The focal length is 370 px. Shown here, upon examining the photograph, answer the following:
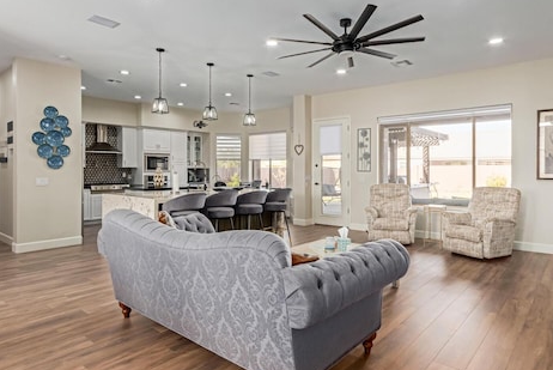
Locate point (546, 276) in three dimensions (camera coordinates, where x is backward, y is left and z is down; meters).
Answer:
(-4.32, -3.19, 1.07)

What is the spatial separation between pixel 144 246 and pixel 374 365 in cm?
174

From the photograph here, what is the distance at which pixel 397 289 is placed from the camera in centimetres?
387

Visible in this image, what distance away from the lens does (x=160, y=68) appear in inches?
237

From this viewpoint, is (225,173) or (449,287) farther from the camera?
(225,173)

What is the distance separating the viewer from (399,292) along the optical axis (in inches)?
149

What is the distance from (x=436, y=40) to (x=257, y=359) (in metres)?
4.36

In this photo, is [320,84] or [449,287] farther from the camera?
[320,84]

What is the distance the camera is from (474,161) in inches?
250

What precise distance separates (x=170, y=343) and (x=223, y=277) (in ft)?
3.49

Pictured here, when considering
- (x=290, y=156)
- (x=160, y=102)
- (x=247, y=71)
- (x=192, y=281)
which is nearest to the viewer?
(x=192, y=281)

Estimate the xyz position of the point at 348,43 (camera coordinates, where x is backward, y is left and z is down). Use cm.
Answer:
(-375, -75, -146)

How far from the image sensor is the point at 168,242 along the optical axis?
2.41m

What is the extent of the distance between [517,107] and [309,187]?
4286mm

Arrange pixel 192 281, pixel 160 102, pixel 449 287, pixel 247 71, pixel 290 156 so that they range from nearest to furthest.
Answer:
1. pixel 192 281
2. pixel 449 287
3. pixel 160 102
4. pixel 247 71
5. pixel 290 156

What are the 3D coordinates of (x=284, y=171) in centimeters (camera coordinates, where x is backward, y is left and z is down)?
(-1001, -22, -37)

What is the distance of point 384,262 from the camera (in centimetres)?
231

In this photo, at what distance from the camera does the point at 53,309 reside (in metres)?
3.41

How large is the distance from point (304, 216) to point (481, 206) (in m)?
3.71

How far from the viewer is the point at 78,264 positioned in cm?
500

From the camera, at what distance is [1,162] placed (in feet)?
20.9

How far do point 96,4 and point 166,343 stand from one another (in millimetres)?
3271

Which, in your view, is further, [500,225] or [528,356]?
[500,225]
